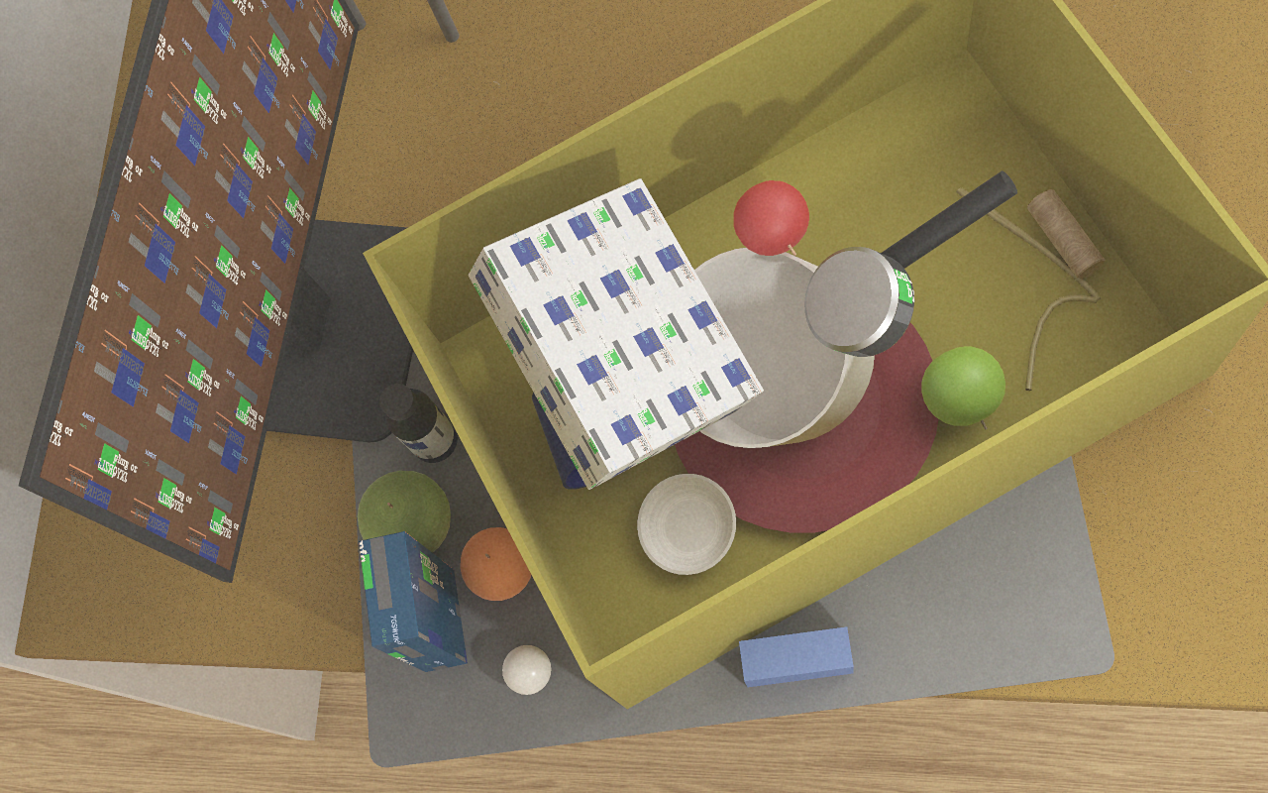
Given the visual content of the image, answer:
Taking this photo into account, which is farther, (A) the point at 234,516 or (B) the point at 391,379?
(B) the point at 391,379

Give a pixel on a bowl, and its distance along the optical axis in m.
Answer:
(686, 523), 1.339 m

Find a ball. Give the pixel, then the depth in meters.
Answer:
(526,669), 1.288 meters

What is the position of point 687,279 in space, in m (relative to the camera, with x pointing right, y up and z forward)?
(0.045, 0.097, 1.228)

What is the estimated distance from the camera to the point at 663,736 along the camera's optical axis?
2129mm

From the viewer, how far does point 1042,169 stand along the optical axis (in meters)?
1.406

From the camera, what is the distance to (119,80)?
158.4 cm

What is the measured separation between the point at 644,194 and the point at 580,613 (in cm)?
36.3

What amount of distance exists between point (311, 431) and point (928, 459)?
0.578 metres

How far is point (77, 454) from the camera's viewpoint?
101.5 centimetres

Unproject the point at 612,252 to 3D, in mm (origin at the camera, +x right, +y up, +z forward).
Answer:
(-17, 117, 1214)

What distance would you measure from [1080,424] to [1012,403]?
0.130 metres

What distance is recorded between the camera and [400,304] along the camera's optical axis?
1231 mm

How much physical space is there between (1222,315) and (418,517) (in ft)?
2.240

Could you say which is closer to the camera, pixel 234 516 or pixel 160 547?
pixel 160 547

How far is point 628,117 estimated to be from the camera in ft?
4.084

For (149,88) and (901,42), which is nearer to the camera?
(149,88)

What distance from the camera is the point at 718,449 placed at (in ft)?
4.448

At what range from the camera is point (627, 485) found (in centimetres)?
136.7
